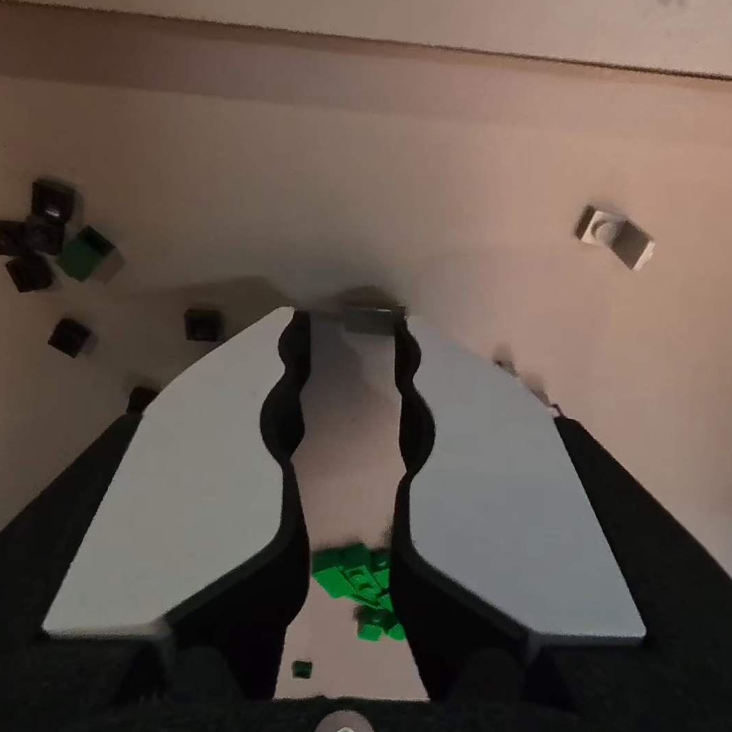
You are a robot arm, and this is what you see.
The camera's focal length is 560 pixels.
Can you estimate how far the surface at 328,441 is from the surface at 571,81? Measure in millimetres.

115

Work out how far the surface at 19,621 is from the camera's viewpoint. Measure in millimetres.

62

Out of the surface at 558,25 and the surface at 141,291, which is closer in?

surface at 558,25

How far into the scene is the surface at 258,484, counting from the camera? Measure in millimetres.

80

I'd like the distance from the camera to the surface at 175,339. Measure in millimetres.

154

